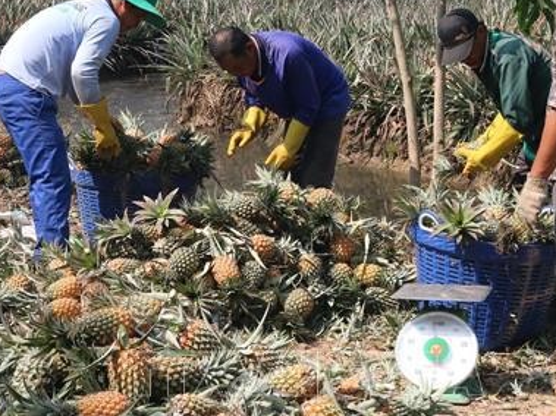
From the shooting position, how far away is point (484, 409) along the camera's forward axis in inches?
180

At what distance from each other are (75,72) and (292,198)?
1.37 meters

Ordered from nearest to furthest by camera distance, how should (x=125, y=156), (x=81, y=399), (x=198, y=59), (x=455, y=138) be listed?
(x=81, y=399) < (x=125, y=156) < (x=455, y=138) < (x=198, y=59)

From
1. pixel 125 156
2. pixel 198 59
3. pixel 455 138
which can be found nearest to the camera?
pixel 125 156

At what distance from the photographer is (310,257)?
549 centimetres

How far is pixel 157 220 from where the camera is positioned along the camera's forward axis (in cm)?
548

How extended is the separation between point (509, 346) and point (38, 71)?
282 cm

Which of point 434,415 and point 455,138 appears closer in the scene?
point 434,415

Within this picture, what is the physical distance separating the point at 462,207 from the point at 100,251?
167 cm

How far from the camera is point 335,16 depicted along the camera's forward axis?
12.9 meters

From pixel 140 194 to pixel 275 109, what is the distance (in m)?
0.89

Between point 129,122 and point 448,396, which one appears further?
point 129,122

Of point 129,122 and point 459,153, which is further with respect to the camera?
point 129,122

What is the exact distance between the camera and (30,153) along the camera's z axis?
625 centimetres

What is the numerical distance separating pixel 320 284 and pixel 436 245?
2.34ft

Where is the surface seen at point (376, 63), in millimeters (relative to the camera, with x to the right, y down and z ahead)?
(923, -1357, 11132)

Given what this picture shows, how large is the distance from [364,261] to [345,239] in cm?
14

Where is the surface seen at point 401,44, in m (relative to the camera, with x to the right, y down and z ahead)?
(0.72, -0.95, 6.91)

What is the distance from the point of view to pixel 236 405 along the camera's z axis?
3.91m

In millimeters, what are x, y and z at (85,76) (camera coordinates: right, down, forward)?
(-983, -672, 6096)

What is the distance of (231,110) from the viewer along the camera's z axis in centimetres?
1273

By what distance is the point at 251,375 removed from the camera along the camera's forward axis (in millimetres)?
4238

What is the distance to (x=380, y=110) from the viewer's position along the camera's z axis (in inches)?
432
